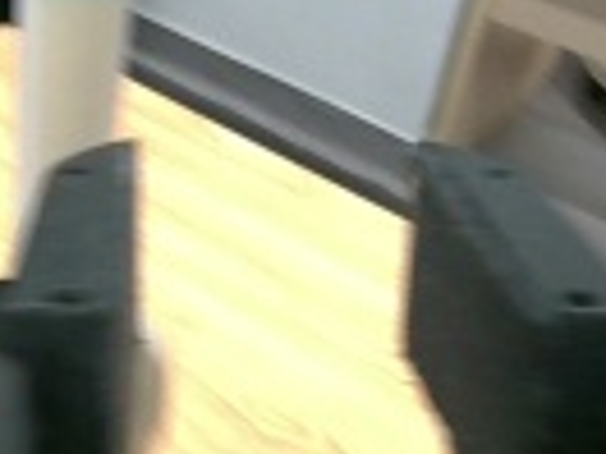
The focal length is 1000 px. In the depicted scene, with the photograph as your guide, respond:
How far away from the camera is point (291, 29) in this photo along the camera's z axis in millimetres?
1752

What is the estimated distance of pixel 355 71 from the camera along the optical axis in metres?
1.721

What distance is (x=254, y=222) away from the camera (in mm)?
600

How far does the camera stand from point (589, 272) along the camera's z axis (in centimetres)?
8.0

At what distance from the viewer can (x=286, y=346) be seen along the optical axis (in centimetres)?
52.3

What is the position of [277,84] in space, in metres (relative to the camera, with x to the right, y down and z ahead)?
(-0.050, -0.261, 1.816)

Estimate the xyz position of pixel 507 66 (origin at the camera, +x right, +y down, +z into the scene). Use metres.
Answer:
(0.360, -0.291, 1.826)

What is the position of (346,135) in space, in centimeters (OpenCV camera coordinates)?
(7.2, -16.5, 178.9)

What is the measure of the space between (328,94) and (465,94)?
0.242 meters

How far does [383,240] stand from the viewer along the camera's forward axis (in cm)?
61.0

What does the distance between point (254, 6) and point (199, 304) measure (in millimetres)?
1310

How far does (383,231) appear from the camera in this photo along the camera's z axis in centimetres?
61.8

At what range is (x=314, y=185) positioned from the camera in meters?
0.643

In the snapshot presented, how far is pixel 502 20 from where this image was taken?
1565mm
